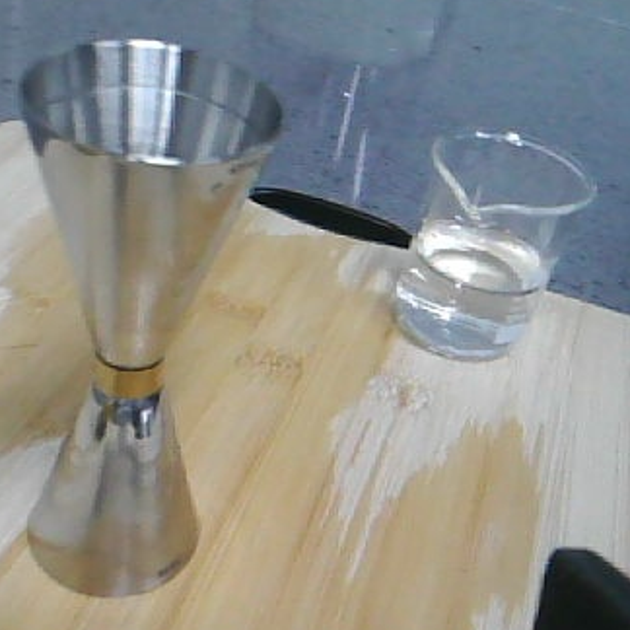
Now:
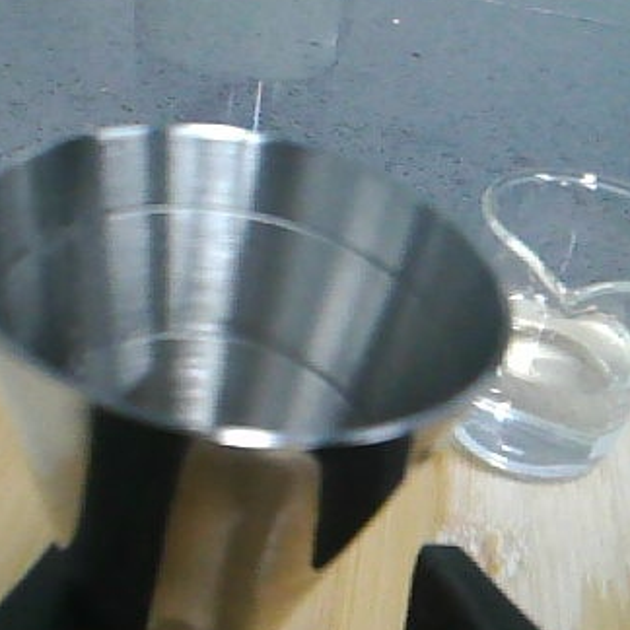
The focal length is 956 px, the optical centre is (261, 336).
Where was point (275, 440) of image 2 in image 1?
[164, 160]
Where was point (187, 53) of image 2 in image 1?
[275, 28]
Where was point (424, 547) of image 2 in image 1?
on the gripper
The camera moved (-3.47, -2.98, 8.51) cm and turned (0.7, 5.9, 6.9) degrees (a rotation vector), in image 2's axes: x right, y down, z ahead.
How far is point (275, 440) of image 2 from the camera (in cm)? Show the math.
Same point in image 1: (164, 160)
Lens distortion: small
Without the rotation = (164, 160) rotated by (-0.7, -5.9, -6.9) degrees = (43, 188)
Parallax in y = 188 - 440 = -252 px
Pixels from centre = 188 - 336 = -148 px
Depth = (focal length * move down - pixels from centre * move ahead) / parallax = (956 * (-2.98) - (-148) * 8.51) / (-252) = (-2848.88 - (-1259.48)) / (-252) = -1589.4 / (-252) = 6.3 cm
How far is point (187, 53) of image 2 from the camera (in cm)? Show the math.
Same point in image 1: (275, 28)
Lens distortion: small
Without the rotation = (275, 28) rotated by (-0.7, -5.9, -6.9) degrees = (140, 46)
Parallax in x = 140 - 187 = -47 px
Pixels from centre = 140 - 261 = -121 px
Depth = (focal length * move right - pixels from centre * move ahead) / parallax = (956 * (-3.47) - (-121) * 8.51) / (-47) = (-3317.32 - (-1029.71)) / (-47) = -2287.61 / (-47) = 48.7 cm
